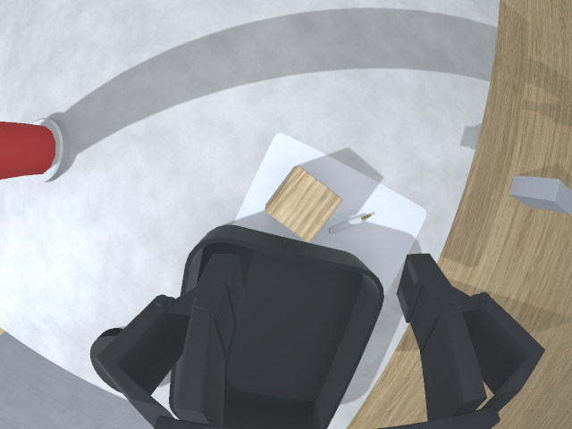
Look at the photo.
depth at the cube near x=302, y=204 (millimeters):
295
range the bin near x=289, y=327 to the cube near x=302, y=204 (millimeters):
178
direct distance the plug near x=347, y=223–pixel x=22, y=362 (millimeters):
950
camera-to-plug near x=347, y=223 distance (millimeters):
350
